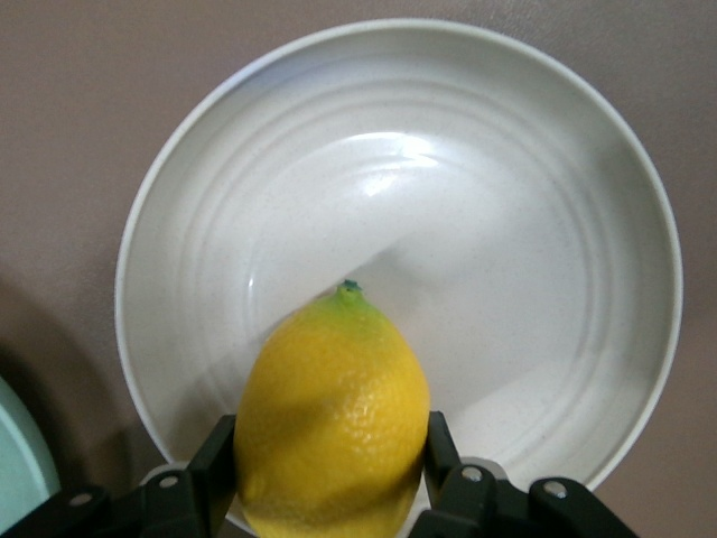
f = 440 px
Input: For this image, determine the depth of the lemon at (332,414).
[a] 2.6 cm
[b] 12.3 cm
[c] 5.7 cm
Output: b
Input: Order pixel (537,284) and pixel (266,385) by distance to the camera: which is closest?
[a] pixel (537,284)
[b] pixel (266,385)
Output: b
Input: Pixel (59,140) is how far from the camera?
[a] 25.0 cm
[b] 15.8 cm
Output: b
